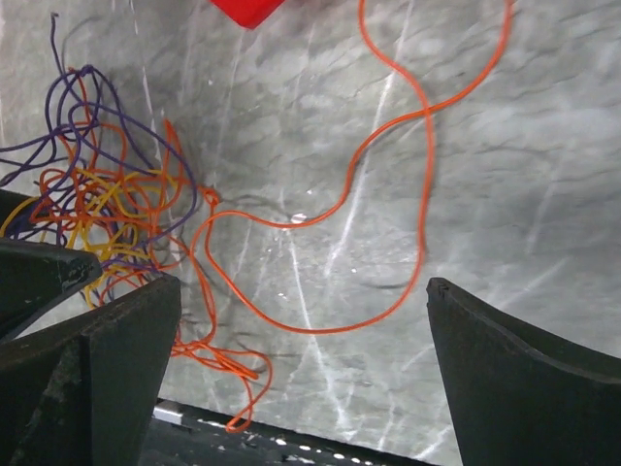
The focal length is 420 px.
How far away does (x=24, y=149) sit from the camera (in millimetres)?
290

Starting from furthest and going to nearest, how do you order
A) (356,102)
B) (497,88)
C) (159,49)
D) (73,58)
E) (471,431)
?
(73,58), (159,49), (356,102), (497,88), (471,431)

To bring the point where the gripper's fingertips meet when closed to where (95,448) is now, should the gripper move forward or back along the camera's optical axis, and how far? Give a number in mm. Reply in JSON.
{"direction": "back", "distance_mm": 56}

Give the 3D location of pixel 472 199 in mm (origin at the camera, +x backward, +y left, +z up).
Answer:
(-176, -68, 14)

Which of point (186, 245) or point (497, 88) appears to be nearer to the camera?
point (497, 88)

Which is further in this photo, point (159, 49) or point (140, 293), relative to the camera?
point (159, 49)

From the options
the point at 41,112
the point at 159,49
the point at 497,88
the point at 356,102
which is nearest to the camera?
the point at 497,88

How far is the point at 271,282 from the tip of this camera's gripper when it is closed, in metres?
0.09

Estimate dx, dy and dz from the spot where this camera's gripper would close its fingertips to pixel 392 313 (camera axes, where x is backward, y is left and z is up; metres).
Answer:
(-0.057, -0.043, -0.021)

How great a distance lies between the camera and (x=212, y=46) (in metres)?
0.21

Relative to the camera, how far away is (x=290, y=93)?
0.647ft

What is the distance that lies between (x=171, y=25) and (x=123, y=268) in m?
0.15

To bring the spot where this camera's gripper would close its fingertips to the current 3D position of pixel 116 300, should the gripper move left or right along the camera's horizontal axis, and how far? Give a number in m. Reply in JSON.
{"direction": "left", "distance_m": 0.050}

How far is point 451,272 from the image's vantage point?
188 millimetres

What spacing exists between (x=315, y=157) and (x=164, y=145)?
92 millimetres

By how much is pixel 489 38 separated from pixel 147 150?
18.5 centimetres

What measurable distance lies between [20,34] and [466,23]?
0.26 metres

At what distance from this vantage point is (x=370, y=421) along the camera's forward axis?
0.757 ft

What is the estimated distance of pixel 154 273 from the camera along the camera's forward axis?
0.27 meters

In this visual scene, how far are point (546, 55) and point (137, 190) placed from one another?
0.723 ft

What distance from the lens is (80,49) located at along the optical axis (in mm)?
244

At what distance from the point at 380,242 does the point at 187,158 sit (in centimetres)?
11.6

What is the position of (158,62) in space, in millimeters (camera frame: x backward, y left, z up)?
(-223, 81, 90)

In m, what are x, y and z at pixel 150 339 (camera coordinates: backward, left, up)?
(-0.122, 0.046, -0.031)

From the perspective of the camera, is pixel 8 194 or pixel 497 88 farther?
pixel 8 194

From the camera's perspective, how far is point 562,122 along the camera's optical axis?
0.15 meters

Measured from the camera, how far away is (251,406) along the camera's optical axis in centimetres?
26.3
